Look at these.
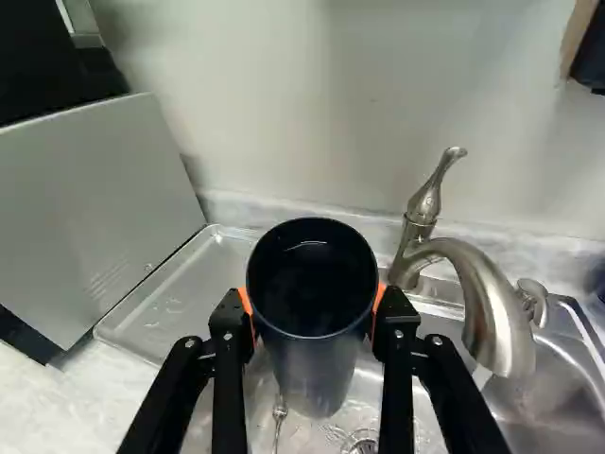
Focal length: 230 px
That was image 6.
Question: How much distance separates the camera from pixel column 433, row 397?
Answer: Approx. 0.11 m.

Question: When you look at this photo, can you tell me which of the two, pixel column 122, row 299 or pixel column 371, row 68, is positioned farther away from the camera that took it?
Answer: Pixel column 122, row 299.

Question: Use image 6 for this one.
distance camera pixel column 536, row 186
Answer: Approx. 0.37 m.

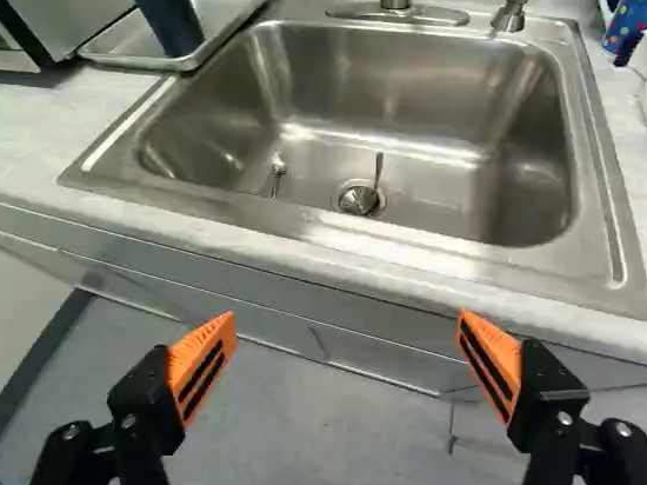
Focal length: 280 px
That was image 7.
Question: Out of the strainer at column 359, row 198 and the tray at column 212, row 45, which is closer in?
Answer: The tray.

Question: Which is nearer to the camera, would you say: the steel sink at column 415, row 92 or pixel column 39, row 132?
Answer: Pixel column 39, row 132.

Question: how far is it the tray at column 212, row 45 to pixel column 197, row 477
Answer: Approx. 1.09 m.

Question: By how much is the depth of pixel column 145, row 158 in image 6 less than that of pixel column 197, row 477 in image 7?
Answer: 0.43 m.

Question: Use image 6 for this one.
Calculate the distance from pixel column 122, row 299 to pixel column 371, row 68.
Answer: Approx. 0.57 m.

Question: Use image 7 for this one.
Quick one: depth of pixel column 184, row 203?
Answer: Approx. 0.32 m.

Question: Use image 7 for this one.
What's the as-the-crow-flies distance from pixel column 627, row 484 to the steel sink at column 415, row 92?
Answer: Approx. 0.60 m.

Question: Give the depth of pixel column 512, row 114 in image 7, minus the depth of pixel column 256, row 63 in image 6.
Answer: 0.10 m.

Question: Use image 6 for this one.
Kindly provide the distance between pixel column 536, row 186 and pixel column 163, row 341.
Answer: Approx. 0.67 m.

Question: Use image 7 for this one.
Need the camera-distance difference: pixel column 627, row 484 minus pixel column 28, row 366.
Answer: Approx. -0.95 m.

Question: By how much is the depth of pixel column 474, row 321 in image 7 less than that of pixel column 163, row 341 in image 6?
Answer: 0.21 m.

